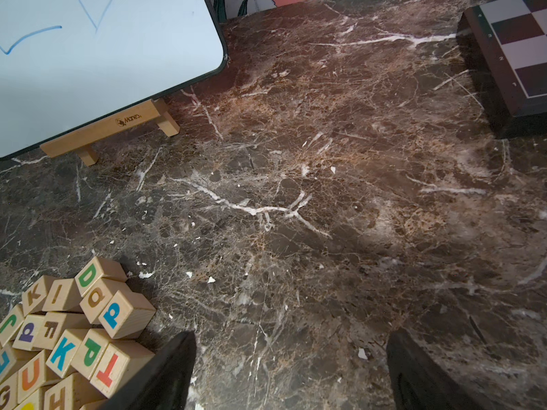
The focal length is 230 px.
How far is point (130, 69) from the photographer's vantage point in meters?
0.302

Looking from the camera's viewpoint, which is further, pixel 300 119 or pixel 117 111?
pixel 117 111

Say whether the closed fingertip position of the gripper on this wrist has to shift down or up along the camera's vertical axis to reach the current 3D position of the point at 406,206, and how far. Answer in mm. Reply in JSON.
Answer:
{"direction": "up", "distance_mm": 51}

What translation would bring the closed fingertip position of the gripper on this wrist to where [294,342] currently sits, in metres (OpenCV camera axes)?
(0.010, 0.052, 0.091)

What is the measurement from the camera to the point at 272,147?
28.3cm

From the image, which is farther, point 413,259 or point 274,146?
point 274,146

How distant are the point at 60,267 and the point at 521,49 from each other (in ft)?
1.821

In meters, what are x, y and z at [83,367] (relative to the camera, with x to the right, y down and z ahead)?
(-0.165, 0.132, 0.209)

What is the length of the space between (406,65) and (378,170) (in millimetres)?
141

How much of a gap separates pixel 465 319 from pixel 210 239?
233 mm

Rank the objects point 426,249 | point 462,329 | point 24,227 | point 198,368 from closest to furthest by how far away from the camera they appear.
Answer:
point 462,329 → point 426,249 → point 198,368 → point 24,227

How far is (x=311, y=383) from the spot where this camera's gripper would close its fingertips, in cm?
10.7

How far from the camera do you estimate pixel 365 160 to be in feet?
0.762

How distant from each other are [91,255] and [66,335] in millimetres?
104

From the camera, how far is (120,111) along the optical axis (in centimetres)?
31.6

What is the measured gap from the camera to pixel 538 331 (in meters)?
0.136

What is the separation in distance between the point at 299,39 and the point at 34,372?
483 millimetres

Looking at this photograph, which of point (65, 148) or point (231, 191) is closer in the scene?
point (231, 191)

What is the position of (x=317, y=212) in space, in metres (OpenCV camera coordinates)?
(0.045, 0.007, 0.226)

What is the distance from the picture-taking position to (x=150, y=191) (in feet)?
1.062

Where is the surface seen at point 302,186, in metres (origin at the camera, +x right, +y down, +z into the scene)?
(0.032, -0.018, 0.246)

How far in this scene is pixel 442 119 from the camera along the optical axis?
222 mm

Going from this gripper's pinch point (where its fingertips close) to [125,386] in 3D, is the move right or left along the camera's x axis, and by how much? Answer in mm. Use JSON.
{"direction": "left", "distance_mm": 49}

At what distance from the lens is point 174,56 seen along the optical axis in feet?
0.952

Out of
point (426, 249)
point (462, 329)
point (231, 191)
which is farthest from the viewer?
point (231, 191)

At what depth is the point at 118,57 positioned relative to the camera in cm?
29.5

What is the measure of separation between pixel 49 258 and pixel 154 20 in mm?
319
